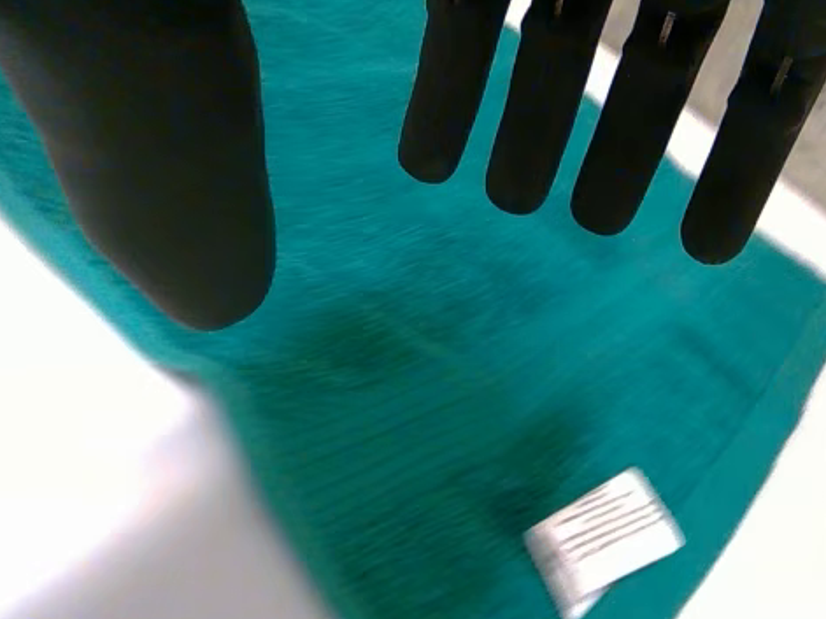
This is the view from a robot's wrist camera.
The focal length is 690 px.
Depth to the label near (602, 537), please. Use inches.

8.2 inches.

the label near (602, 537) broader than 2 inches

No.

